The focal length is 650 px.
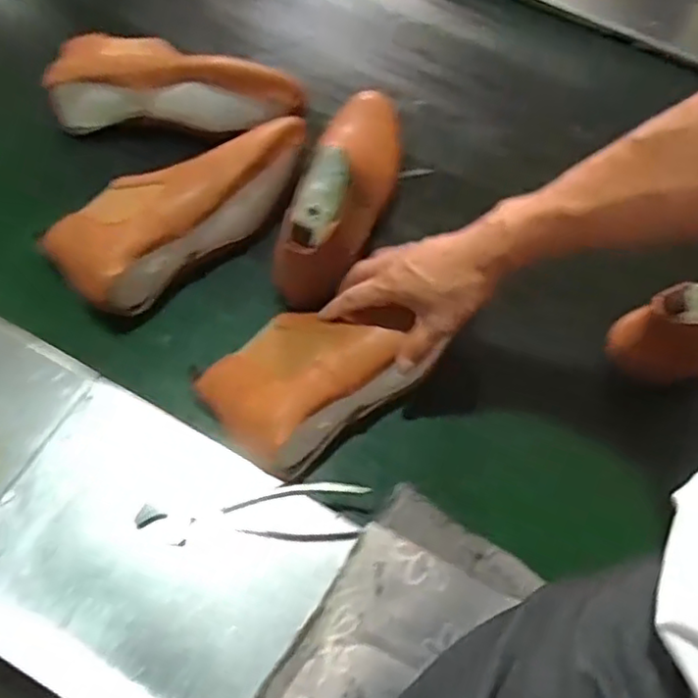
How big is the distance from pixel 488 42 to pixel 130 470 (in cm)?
72.8

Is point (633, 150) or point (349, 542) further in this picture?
point (349, 542)

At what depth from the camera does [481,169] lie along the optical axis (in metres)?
0.804

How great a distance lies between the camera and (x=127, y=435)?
591 mm

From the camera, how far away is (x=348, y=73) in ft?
2.817

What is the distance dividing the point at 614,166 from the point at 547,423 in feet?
0.992

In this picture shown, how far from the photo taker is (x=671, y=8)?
1014 millimetres

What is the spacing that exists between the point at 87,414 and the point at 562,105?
0.702 m

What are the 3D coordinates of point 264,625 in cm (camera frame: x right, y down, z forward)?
(-6.9, 22.6, 53.0)

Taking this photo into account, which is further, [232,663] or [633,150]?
[232,663]

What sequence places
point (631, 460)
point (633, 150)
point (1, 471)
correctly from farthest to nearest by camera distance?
point (631, 460) → point (1, 471) → point (633, 150)

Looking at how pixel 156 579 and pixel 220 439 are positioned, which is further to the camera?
pixel 220 439

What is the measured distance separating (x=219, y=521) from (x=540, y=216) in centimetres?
36.7

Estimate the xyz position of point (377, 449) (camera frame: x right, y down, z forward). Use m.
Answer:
(0.028, 0.097, 0.630)

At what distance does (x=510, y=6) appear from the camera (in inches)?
36.16

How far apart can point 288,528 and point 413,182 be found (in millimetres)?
444

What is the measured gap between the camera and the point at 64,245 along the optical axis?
2.126ft

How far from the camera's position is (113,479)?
1.888 ft

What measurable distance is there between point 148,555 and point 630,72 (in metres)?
0.848

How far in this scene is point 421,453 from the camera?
0.629 meters

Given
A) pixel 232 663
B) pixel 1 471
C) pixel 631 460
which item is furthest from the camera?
pixel 631 460

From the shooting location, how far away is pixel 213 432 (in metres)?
0.624

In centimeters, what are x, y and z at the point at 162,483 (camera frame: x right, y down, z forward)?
(-16.7, 12.0, 57.9)
